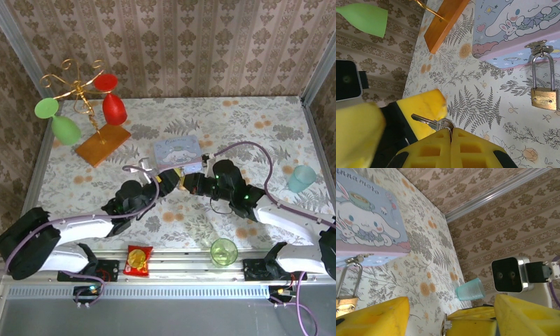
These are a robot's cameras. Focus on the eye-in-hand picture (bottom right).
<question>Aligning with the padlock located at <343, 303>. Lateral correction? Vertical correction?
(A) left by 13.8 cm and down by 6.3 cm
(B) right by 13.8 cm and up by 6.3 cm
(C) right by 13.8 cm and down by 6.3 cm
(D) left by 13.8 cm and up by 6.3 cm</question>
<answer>A</answer>
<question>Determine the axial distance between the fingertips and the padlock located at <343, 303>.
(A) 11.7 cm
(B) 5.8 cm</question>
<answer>B</answer>
